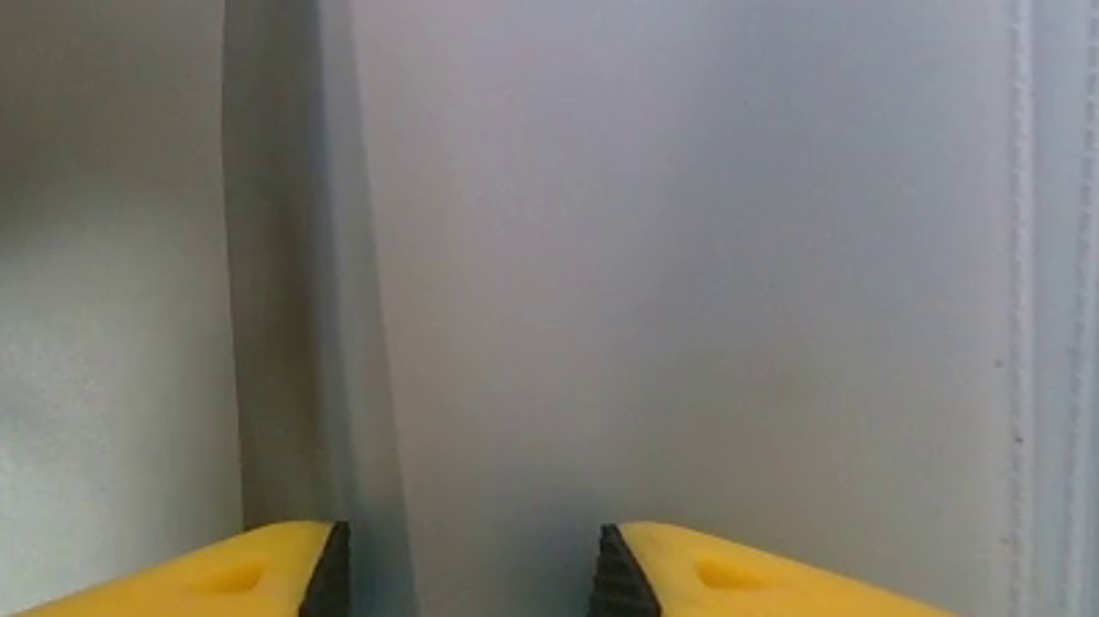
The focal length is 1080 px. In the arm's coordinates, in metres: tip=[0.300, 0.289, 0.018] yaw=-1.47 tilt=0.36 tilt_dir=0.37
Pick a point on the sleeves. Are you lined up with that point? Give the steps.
Sleeves: pixel (689, 201)
Where the gripper would land: (484, 567)
Offset right in the picture ≈ 0.017 m
Offset up in the picture ≈ 0.033 m
Picture right, in the arm's axes = (cos(yaw), sin(yaw)) = (cos(-1.47), sin(-1.47)) = (0.101, -0.995)
Picture up, in the arm's axes = (-sin(yaw), cos(yaw)) = (0.995, 0.101)
Move = offset right * picture right + offset up * picture up = 0.017 * (0.101, -0.995) + 0.033 * (0.995, 0.101) = (0.035, -0.014) m
Target = tip + move = (0.300, 0.289) + (0.035, -0.014) = (0.335, 0.275) m
Length of the move = sqrt(0.035^2 + (-0.014)^2) = 0.038 m
Lined up (within 0.02 m)? 0.038 >= 0.02, so no
